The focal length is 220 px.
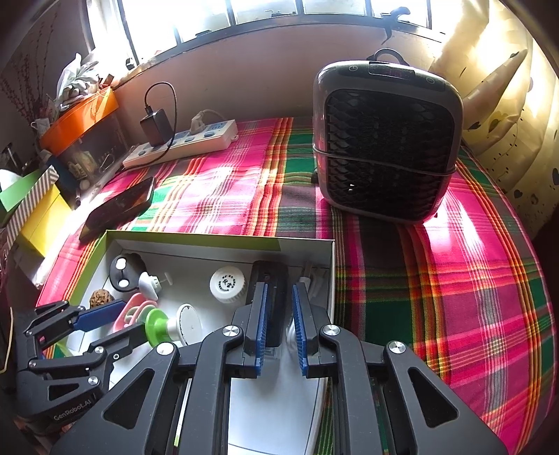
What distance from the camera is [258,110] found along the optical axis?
413 mm

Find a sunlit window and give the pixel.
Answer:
[265, 11]

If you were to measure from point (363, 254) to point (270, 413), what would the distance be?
138mm

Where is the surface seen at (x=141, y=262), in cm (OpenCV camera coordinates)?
(-13.7, 2.8, 18.3)

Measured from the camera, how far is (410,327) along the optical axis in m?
0.12

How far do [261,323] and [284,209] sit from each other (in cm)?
14.1

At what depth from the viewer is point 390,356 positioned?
0.06 m

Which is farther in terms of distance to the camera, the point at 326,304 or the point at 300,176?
the point at 300,176

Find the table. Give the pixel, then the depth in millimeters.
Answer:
[436,280], 137 millimeters

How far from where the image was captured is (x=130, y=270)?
0.562ft

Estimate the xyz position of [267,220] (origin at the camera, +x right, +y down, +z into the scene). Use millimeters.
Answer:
(-10, -13, 205)

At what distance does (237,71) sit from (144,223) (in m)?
0.36

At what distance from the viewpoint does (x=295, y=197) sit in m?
0.22

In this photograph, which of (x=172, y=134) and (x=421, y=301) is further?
(x=172, y=134)

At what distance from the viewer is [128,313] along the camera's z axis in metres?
0.14

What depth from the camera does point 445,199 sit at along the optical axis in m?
0.19

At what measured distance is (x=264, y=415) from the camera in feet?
0.33

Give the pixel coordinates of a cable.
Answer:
[305, 281]

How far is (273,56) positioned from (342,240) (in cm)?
39.2

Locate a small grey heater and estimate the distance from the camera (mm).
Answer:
[384, 139], 123 mm

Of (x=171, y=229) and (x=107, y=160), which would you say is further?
(x=107, y=160)
